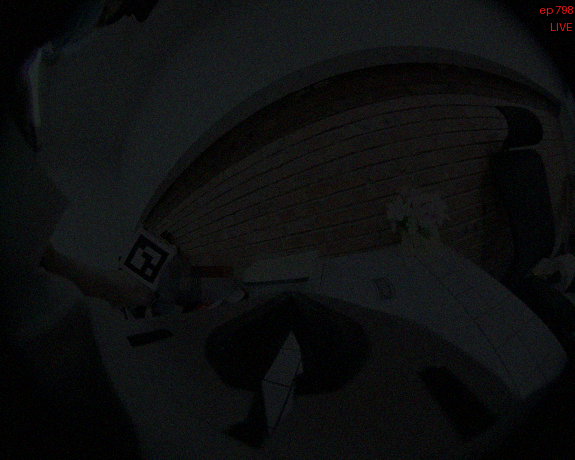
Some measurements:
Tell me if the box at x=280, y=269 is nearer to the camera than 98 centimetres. Yes
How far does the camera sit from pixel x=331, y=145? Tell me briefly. About 44.2 centimetres.
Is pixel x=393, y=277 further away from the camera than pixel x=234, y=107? No
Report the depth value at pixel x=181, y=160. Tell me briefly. Roughly 57.9 centimetres from the viewpoint.
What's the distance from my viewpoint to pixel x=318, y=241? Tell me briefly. 54.2 centimetres from the camera.
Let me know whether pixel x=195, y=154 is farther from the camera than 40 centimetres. Yes
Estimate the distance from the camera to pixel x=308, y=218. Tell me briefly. Roughly 53.5 centimetres from the viewpoint.
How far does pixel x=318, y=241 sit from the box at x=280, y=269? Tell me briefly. About 21.3 centimetres apart.
